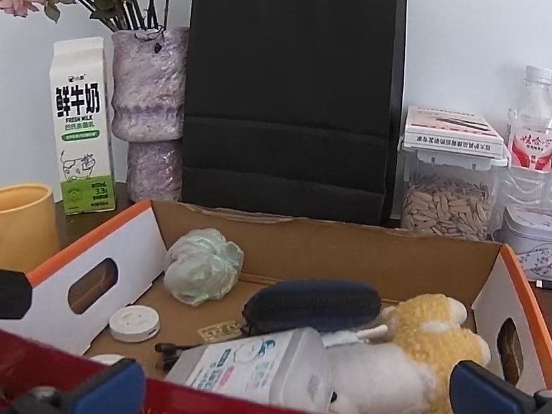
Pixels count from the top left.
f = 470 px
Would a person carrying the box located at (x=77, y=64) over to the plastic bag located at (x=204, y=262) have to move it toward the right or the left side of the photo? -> right
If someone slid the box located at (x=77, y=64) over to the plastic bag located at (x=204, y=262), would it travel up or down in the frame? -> down
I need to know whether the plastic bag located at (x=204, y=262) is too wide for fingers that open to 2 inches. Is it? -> yes
